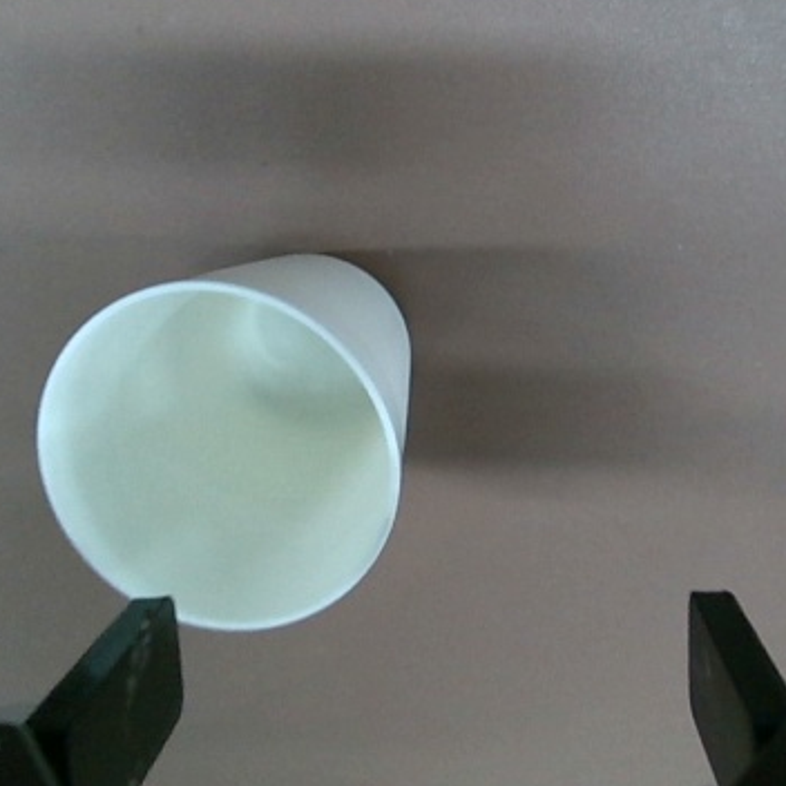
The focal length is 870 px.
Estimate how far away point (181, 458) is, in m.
0.21
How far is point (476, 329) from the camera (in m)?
0.25
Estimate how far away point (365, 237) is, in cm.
24.4
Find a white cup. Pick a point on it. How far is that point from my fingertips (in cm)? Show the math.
Where the fingertips would meet: at (432, 606), depth ~ 16.4 cm
White cup: at (228, 476), depth ~ 22.1 cm
Forward = object depth - fingertip depth = 22.1 - 16.4 = 5.7 cm
Right of the fingertips ~ -5.6 cm
Down from the fingertips ~ -1.2 cm
Distance = sqrt(forward**2 + right**2 + down**2) = sqrt(5.7**2 + (-5.6)**2 + (-1.2)**2) = 8.1 cm
